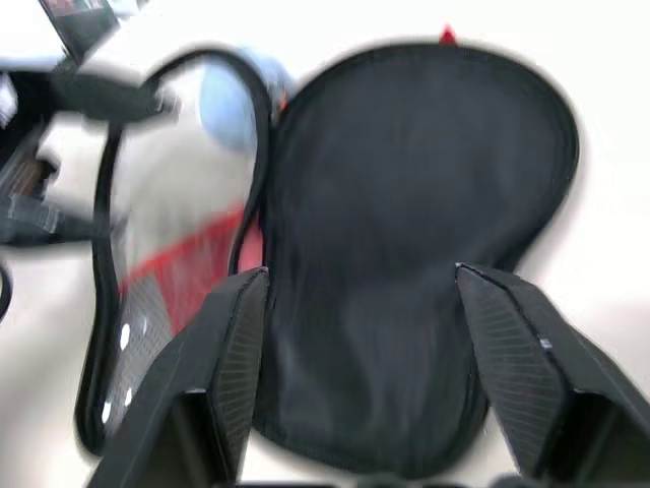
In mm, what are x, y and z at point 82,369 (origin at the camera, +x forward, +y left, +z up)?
(251, 150, -79)

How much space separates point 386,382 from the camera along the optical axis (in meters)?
0.176

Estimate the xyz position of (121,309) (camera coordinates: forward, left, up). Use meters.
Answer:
(0.260, 0.130, -0.043)

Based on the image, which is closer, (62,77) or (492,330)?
(492,330)

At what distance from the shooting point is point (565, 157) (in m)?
0.197

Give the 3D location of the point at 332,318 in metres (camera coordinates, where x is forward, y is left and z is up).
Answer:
(0.197, -0.006, -0.037)

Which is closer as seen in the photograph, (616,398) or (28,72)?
(616,398)

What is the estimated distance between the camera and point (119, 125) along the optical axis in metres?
0.179

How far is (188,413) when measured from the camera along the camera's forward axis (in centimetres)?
6.1

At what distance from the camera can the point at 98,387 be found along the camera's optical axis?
241mm

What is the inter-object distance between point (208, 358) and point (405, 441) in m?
0.127

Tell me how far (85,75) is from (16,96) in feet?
0.101

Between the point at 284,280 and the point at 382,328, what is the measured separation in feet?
0.186

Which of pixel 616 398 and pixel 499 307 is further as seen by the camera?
pixel 499 307

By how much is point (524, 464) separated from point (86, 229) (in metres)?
0.164

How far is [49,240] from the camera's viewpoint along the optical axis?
15.4 centimetres

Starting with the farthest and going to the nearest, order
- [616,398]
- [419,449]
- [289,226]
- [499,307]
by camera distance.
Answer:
[289,226] > [419,449] > [499,307] > [616,398]

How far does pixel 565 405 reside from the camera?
0.061 m

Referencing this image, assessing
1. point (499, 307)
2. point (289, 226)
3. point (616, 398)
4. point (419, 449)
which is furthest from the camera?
point (289, 226)

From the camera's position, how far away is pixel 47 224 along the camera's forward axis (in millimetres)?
153

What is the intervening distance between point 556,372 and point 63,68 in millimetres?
207

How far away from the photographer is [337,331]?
0.635ft

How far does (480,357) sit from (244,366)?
51 millimetres
